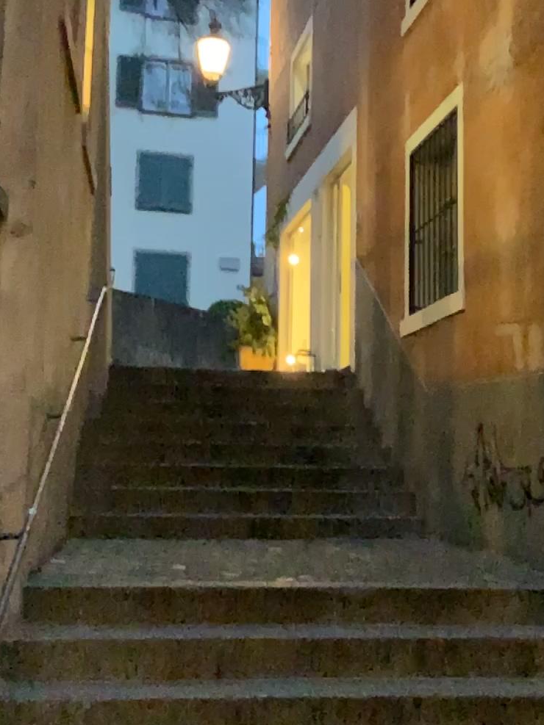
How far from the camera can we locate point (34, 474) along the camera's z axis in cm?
506

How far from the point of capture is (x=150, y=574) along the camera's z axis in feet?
16.0

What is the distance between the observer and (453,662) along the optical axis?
4548 millimetres

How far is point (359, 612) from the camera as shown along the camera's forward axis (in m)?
4.78

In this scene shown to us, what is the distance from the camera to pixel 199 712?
414cm

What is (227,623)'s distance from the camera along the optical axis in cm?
462

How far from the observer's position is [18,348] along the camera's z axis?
16.0 feet
